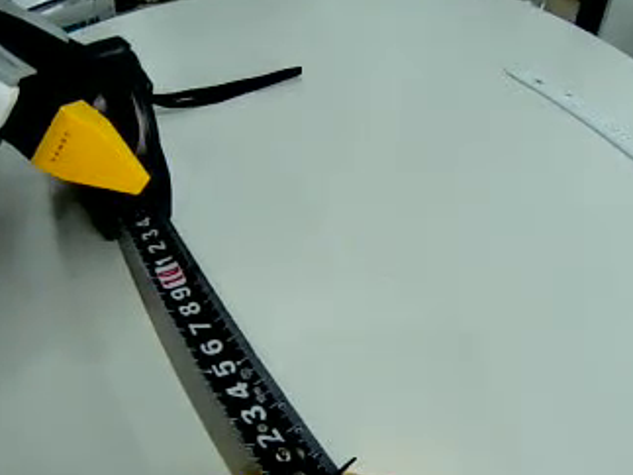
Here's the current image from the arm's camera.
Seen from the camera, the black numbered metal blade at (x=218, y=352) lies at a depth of 13.7 cm.
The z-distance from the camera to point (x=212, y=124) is 26.5 cm.
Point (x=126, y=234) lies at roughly 18.0 cm from the camera.
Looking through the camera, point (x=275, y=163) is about 23.4 cm away.
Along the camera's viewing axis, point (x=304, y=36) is 40.5 cm out.
